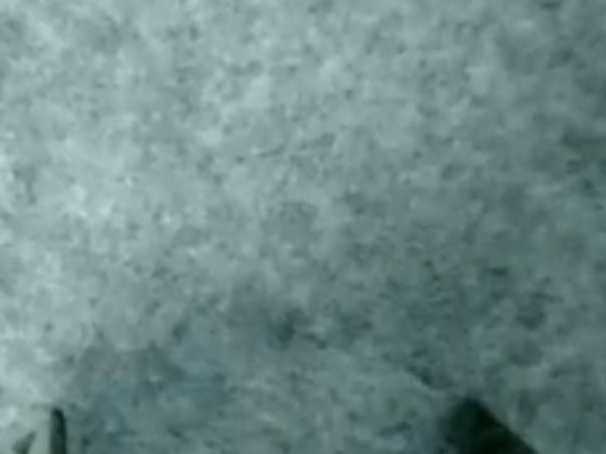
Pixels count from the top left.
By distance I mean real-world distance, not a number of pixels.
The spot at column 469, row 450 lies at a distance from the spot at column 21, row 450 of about 48 millimetres.
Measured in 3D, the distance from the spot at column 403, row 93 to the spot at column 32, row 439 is 55 millimetres.
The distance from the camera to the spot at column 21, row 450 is 106 millimetres.
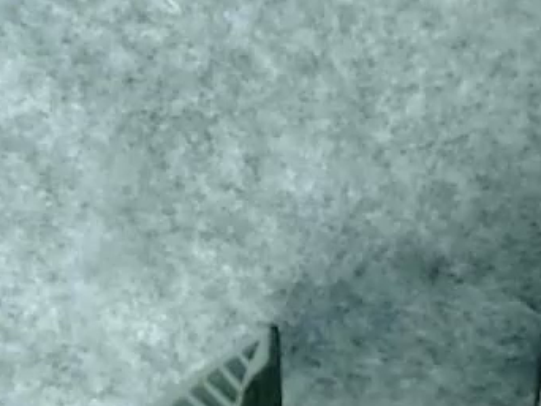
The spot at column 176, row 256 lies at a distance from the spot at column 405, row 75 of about 48 millimetres.
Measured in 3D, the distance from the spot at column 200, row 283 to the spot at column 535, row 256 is 56 millimetres.
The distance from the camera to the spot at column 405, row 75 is 110 millimetres.
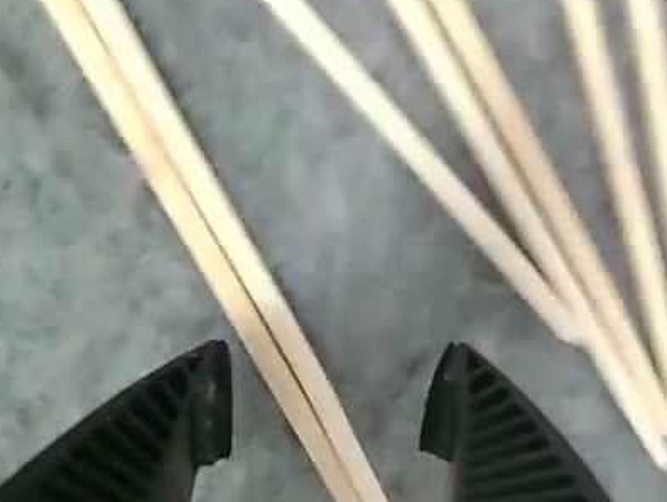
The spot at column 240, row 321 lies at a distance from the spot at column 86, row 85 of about 58 millimetres.
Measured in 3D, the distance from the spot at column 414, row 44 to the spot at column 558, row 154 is 46 millimetres.
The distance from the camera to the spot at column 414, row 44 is 159 millimetres.
